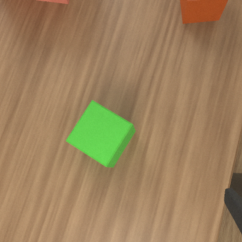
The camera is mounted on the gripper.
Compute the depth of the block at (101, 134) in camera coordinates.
approximately 18.2 centimetres

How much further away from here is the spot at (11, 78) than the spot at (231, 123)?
approximately 3.2 centimetres

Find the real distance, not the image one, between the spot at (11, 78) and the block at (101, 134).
approximately 11.7 centimetres

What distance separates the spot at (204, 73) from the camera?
approximately 21.8 centimetres

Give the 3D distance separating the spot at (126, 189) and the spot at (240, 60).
approximately 15.0 centimetres

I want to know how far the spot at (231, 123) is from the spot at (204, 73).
approximately 4.9 centimetres

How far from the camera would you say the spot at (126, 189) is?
approximately 20.7 centimetres

